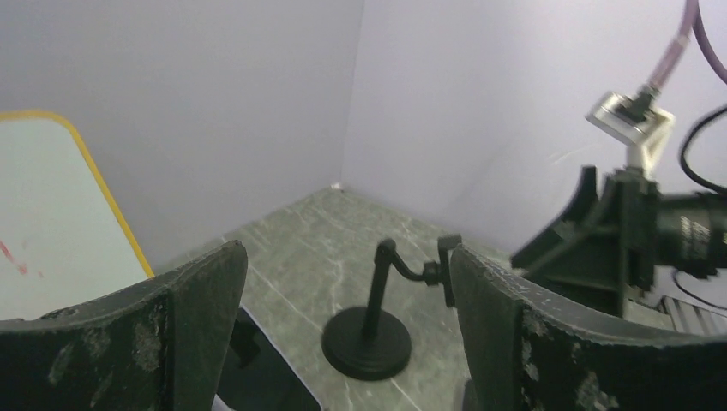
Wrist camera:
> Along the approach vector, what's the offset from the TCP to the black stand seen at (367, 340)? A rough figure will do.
8 cm
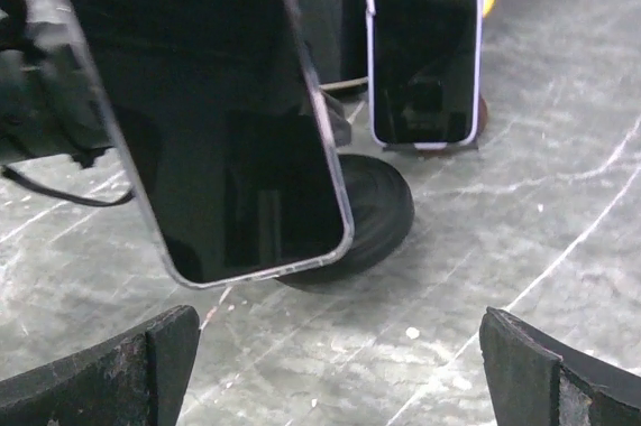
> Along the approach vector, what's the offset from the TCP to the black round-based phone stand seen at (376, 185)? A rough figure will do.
14 cm
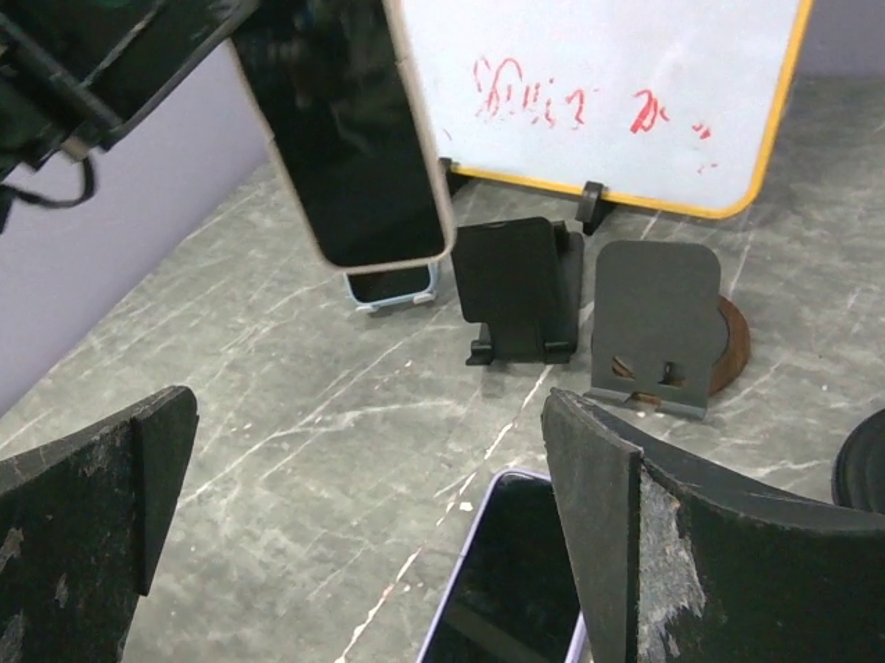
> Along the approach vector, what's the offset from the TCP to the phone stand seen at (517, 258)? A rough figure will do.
20 cm
